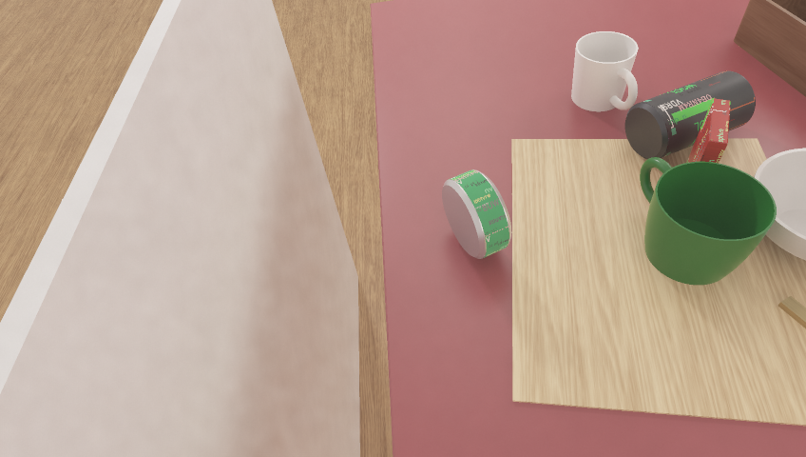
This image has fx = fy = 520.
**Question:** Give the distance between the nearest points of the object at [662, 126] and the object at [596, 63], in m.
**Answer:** 0.015

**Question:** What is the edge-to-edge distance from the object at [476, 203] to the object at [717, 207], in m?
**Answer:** 0.125

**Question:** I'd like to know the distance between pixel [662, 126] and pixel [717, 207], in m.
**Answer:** 0.102

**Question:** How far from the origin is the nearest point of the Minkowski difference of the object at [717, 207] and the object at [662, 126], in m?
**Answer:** 0.045

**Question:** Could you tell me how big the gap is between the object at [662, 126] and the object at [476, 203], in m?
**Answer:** 0.203

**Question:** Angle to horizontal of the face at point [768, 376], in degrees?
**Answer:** 0

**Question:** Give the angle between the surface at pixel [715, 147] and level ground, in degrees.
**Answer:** 89

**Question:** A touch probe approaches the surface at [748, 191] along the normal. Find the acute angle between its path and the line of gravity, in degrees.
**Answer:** 89

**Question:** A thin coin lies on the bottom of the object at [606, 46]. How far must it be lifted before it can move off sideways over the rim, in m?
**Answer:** 0.070

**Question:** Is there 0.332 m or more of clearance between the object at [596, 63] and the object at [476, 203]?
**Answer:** Nope

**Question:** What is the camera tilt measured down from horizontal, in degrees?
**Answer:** 49

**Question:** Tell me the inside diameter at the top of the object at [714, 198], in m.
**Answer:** 0.091

